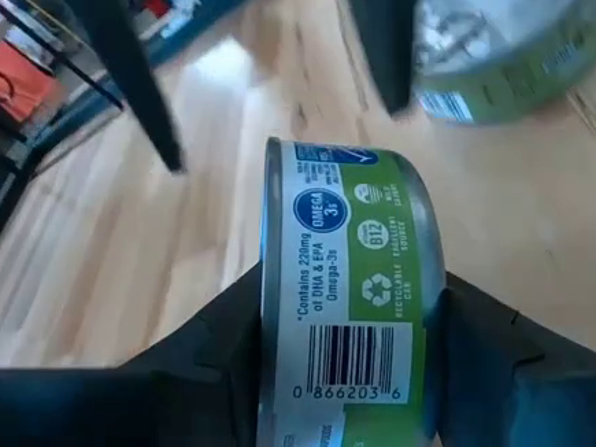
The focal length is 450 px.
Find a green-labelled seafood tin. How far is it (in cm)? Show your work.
Position in the image: (347, 269)
Opposite edges: (262, 292), (441, 296)
Size in the image = √((441 − 262)² + (296 − 292)²) = 179 px
True size ≈ 3.3 cm
Depth = focal length × true size ÷ size in the image = 450 × 3.3 ÷ 179 = 8.3 cm
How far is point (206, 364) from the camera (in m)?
0.058
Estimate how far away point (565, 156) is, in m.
0.157
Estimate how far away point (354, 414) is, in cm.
7.6
